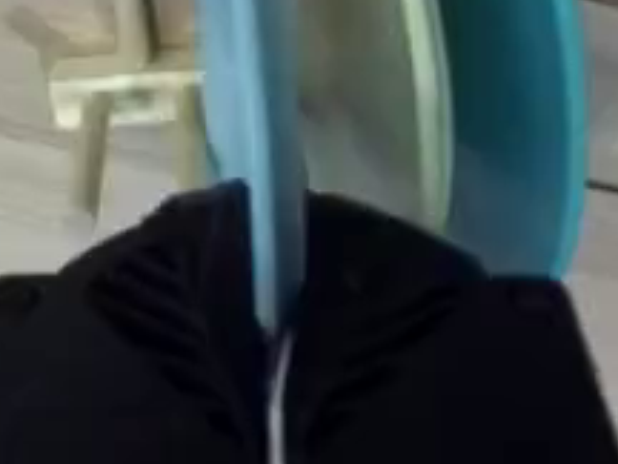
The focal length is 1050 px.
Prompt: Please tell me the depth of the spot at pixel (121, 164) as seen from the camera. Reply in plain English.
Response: 31.5 cm, roughly.

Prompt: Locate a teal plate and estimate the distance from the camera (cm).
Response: (507, 12), 19.9 cm

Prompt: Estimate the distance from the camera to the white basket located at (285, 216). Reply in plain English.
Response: I'd need a view that shows the white basket, and this one doesn't.

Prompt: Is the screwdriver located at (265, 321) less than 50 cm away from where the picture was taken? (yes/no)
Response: I don't see any screwdriver in this image.

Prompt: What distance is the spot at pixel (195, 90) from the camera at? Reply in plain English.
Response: 28.7 cm.

